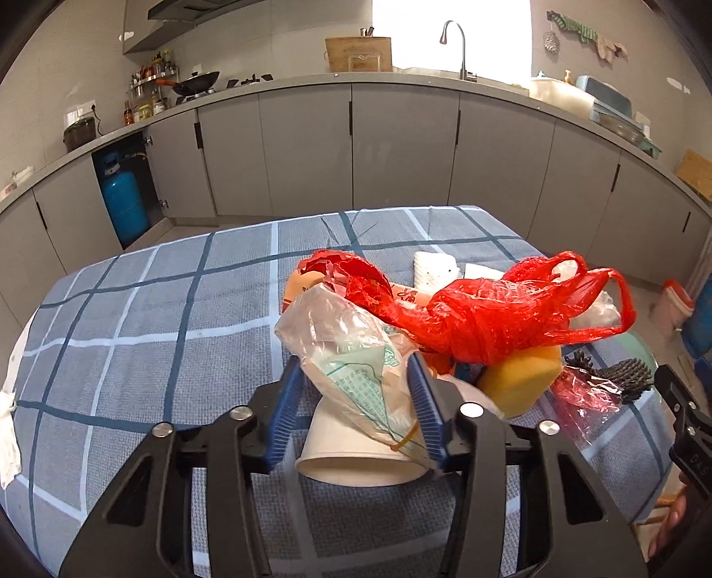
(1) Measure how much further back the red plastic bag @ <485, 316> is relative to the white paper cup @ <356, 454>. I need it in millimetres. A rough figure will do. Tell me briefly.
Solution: 26 mm more distance.
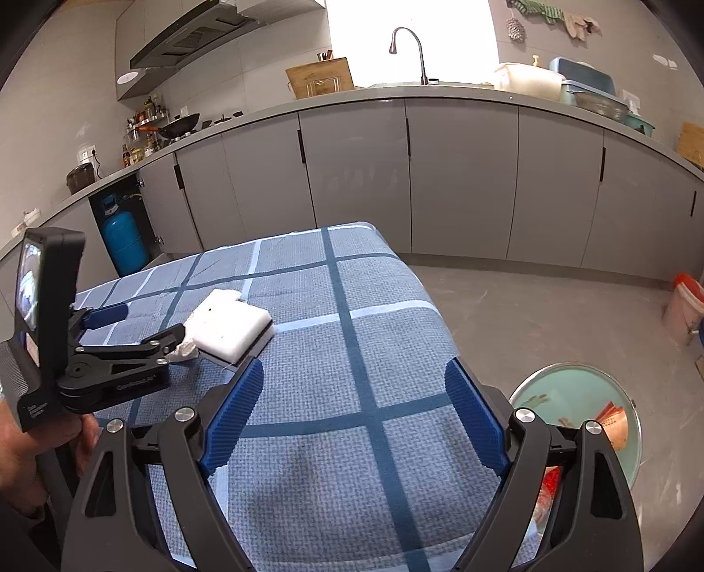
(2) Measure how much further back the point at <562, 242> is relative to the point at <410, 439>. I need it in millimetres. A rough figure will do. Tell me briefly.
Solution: 761 mm more distance.
